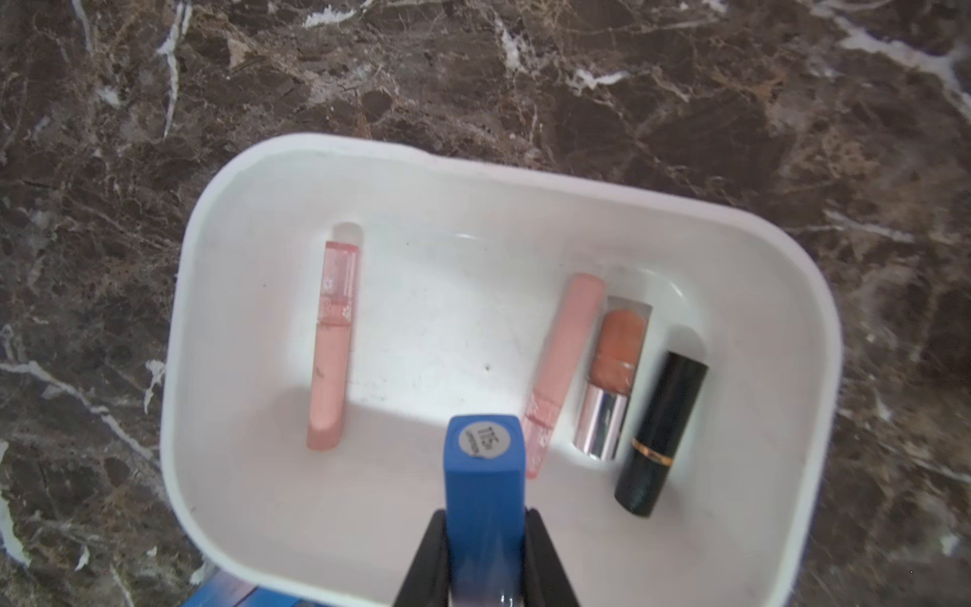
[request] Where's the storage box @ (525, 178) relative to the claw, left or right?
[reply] right
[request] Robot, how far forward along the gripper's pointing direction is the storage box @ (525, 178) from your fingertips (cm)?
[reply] 6.3
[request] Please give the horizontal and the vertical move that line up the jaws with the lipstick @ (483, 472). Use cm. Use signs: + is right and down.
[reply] [+0.0, -2.4]
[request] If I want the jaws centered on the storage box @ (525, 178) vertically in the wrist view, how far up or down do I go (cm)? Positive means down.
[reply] -7.1
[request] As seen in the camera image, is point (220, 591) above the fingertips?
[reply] no
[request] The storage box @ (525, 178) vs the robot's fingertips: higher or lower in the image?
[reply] higher
